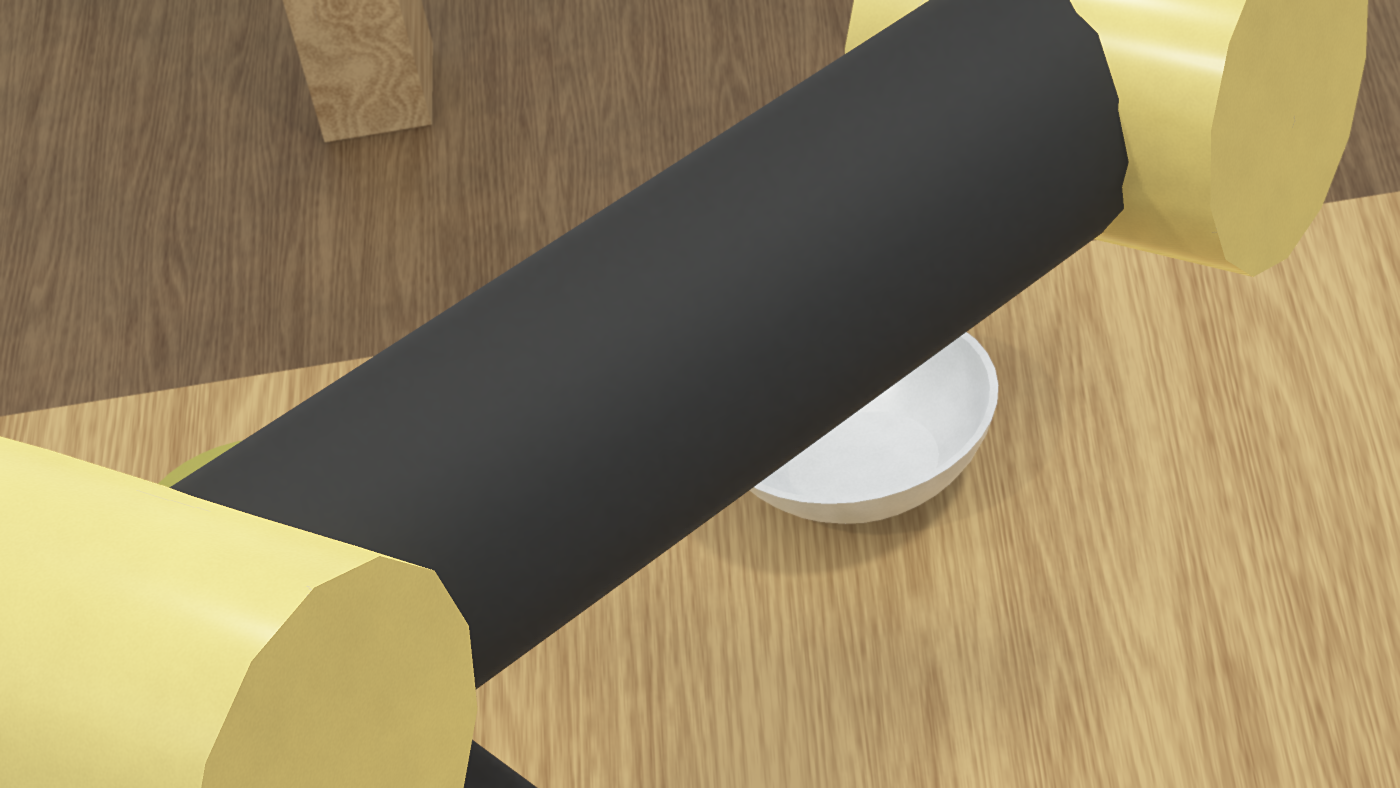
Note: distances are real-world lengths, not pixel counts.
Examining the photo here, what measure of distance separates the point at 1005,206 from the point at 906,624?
44.4cm

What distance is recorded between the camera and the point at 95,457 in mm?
1507

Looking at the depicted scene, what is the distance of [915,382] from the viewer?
1.44 meters

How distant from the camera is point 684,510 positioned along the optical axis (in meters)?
0.88

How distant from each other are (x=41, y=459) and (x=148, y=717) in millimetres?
88

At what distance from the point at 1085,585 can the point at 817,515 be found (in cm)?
9.9

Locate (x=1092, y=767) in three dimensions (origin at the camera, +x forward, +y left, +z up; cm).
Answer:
(129.4, -13.3, -12.7)

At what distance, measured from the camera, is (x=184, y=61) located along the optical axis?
280.2cm

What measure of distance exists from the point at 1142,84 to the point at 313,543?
279 millimetres

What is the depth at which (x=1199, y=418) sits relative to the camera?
1.42 metres

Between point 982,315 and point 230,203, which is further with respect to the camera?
point 230,203

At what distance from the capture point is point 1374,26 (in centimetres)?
259.1

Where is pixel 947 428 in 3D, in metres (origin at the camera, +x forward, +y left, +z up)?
(1.422, -0.092, -0.013)

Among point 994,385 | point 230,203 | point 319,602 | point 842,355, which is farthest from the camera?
point 230,203

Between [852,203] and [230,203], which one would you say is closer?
[852,203]

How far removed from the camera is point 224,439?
150.1 centimetres

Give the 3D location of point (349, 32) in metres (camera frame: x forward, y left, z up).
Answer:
(2.630, 0.241, 0.249)

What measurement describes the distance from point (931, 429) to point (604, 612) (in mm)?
143

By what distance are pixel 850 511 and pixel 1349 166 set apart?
1.19 m

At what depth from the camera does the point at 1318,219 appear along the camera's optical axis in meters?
1.49

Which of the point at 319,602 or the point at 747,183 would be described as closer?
the point at 319,602

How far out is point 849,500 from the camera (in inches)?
53.66

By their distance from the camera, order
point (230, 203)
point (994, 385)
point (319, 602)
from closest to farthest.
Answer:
point (319, 602) → point (994, 385) → point (230, 203)
